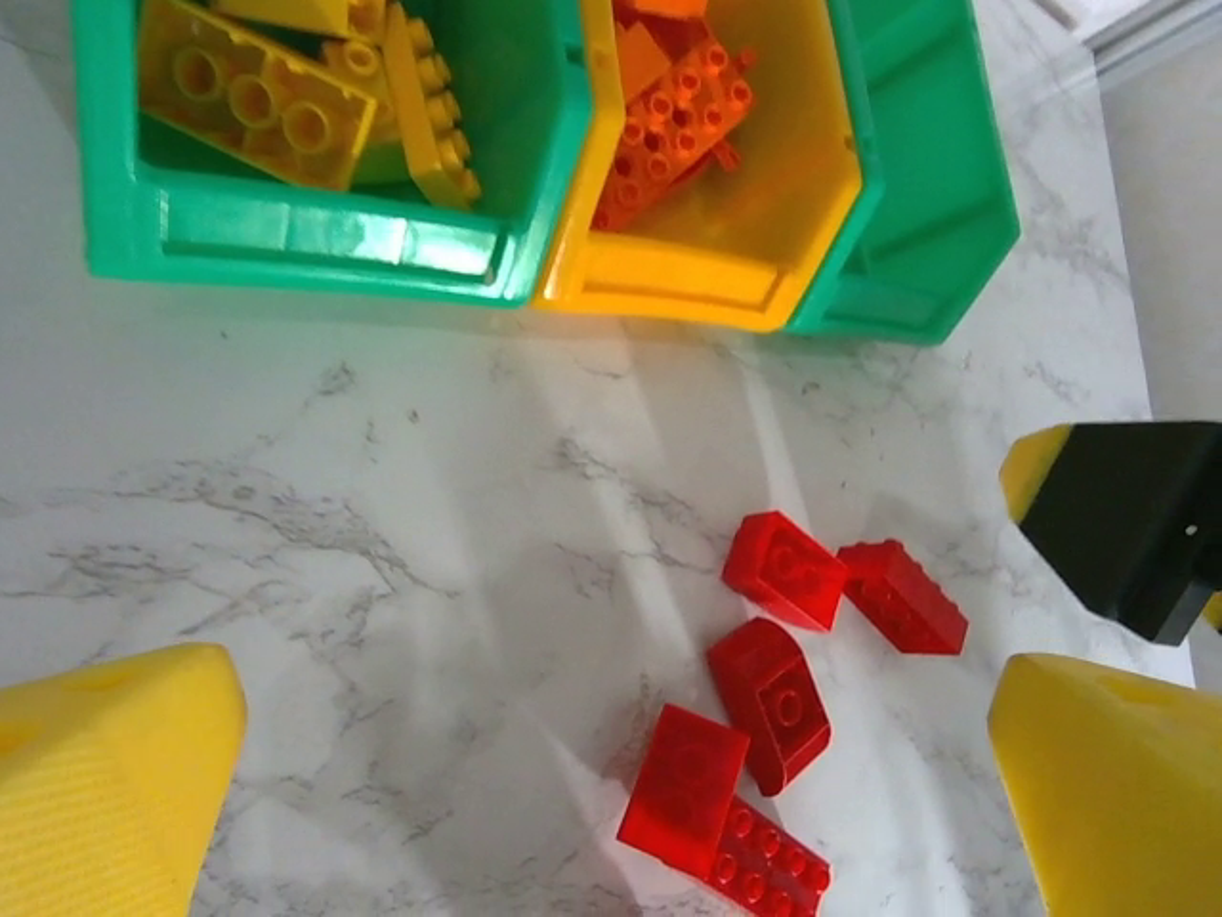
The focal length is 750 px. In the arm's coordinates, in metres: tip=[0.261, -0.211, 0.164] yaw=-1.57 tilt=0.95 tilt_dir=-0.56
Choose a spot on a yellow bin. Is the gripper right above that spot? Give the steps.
Yellow bin: pixel (757, 224)
Spot straight below the gripper: (306, 657)
Offset right in the image ~ 0.151 m
Offset up in the image ~ 0.175 m
Image right, in the arm's axes = (cos(yaw), sin(yaw)) = (cos(-1.57), sin(-1.57)) = (0.001, -1.000)
Image up, in the arm's axes = (-sin(yaw), cos(yaw)) = (1.000, 0.001)
Move = offset right * image right + offset up * image up = 0.151 * (0.001, -1.000) + 0.175 * (1.000, 0.001) = (0.175, -0.151) m
Goal = tip + move = (0.261, -0.211) + (0.175, -0.151) = (0.436, -0.362) m
Length of the move = sqrt(0.175**2 + (-0.151)**2) = 0.231 m
Lined up (within 0.02 m)? 0.231 >= 0.02, so no
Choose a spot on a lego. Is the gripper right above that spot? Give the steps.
Lego: pixel (757, 663)
Spot straight below the gripper: (306, 657)
Offset right in the image ~ 0.160 m
Offset up in the image ~ -0.002 m
Image right, in the arm's axes = (cos(yaw), sin(yaw)) = (cos(-1.57), sin(-1.57)) = (0.001, -1.000)
Image up, in the arm's axes = (-sin(yaw), cos(yaw)) = (1.000, 0.001)
Move = offset right * image right + offset up * image up = 0.160 * (0.001, -1.000) + (-0.002) * (1.000, 0.001) = (-0.002, -0.160) m
Goal = tip + move = (0.261, -0.211) + (-0.002, -0.160) = (0.259, -0.371) m
Length of the move = sqrt((-0.002)**2 + (-0.160)**2) = 0.160 m
Lined up (within 0.02 m)? 0.160 >= 0.02, so no
